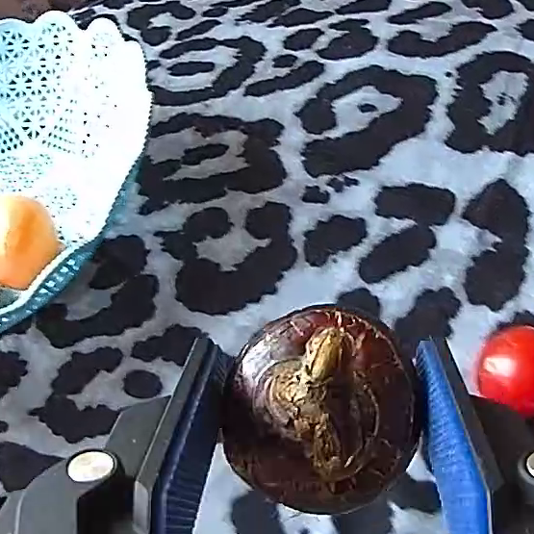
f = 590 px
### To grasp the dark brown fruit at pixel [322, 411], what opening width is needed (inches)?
1.5

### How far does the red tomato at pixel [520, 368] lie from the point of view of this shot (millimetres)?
170

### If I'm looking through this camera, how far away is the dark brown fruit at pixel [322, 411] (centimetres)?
10.0

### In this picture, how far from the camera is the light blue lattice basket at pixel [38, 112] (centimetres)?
32.4

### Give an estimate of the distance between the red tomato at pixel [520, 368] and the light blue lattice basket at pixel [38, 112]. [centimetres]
29.6

